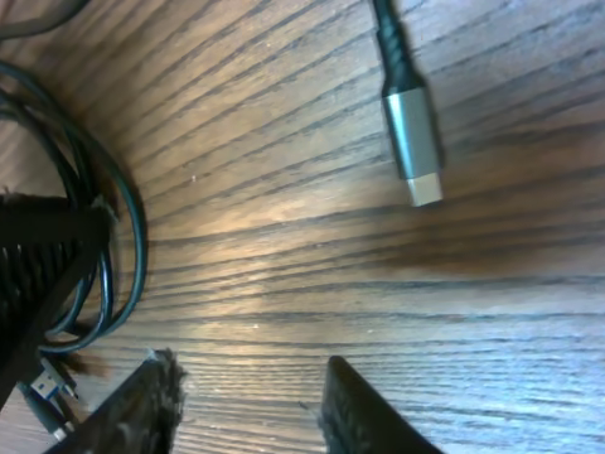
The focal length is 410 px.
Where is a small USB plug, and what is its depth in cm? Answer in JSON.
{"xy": [47, 380], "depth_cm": 20.8}
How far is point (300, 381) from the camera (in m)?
0.141
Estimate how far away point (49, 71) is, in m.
0.164
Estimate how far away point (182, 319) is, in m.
0.163
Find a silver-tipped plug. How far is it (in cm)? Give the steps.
Position in the image: (411, 144)
Edges: (403, 92), (428, 203)
Apparent span = √((428 − 403)² + (203 − 92)²) = 114 px
True span ≈ 2.9 cm
Distance from the camera = focal length × true span / apparent span = 410 × 2.9 / 114 = 10.4 cm
